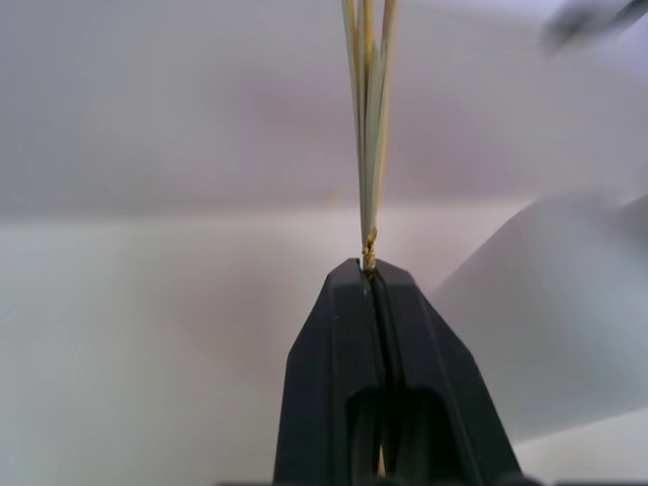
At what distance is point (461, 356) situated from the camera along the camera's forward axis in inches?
2.56

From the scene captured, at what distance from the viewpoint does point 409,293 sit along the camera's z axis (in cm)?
7.4

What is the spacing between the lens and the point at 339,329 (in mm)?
67

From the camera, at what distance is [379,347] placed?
0.066 metres

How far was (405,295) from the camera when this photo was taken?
74 mm

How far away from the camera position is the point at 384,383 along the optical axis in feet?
0.207

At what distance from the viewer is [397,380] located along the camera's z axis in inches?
2.43

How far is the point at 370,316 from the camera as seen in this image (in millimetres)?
70
